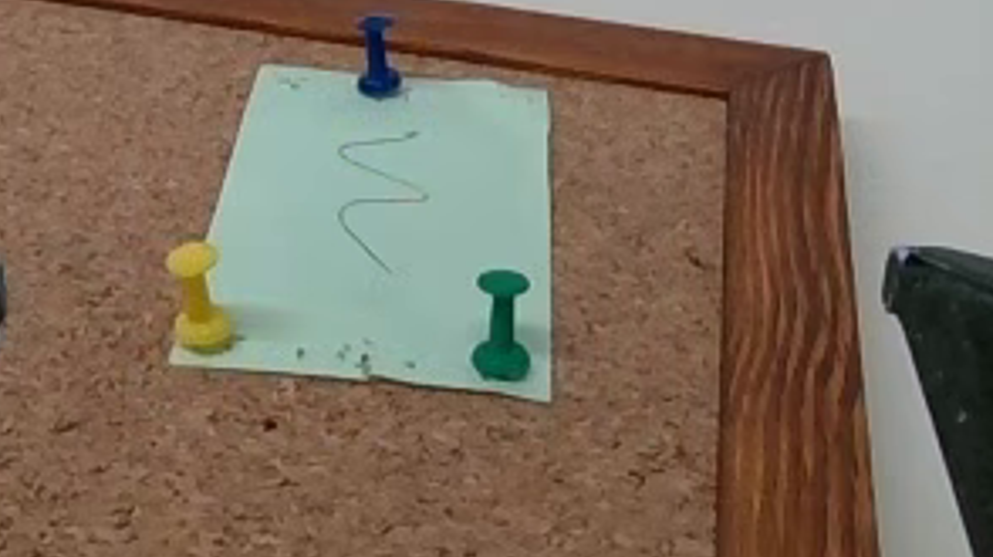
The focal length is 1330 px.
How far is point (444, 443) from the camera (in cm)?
16.5
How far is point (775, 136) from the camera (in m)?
0.216
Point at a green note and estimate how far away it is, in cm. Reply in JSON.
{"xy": [383, 221], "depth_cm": 20.0}
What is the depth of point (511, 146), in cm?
21.6
